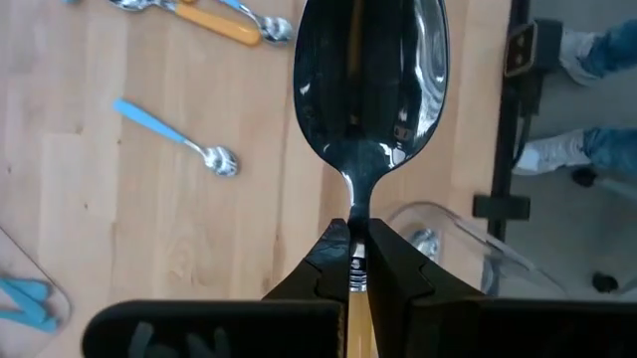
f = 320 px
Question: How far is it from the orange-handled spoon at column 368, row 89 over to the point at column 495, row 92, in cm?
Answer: My estimate is 31.2 centimetres.

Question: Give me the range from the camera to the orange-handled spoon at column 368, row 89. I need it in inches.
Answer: Around 3.8 inches.

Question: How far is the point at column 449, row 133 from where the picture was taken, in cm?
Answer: Roughly 35.0 centimetres from the viewpoint.

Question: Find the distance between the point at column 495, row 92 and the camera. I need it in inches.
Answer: About 13.6 inches from the camera.

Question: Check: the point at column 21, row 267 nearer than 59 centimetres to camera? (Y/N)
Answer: Y

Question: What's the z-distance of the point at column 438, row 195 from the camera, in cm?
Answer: 35.4 centimetres, roughly.

